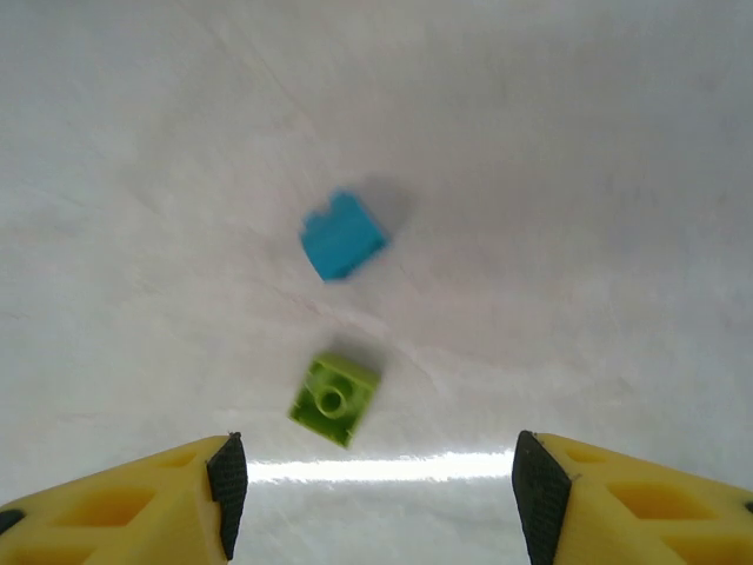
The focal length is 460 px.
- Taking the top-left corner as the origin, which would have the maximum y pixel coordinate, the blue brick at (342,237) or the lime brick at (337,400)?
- the lime brick
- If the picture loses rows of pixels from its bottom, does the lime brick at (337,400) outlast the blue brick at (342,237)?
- no
